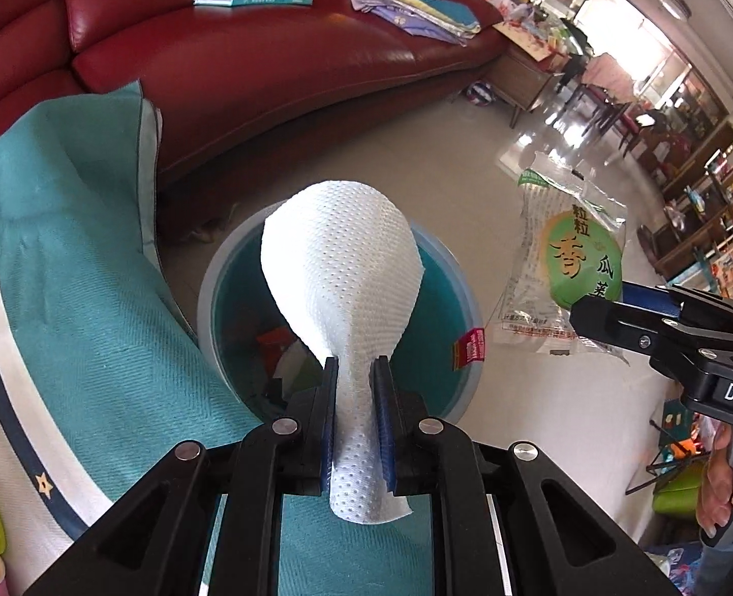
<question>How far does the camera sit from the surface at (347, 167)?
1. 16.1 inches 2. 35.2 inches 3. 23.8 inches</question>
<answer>2. 35.2 inches</answer>
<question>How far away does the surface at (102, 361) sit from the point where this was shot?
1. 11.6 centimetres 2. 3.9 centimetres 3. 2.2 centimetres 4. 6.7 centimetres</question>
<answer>1. 11.6 centimetres</answer>
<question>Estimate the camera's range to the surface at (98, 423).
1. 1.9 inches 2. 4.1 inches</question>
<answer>2. 4.1 inches</answer>
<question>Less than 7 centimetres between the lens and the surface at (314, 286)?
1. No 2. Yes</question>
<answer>1. No</answer>
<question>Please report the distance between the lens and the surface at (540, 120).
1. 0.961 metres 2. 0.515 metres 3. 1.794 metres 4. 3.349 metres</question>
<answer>3. 1.794 metres</answer>
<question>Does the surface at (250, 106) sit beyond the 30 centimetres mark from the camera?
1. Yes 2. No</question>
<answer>1. Yes</answer>
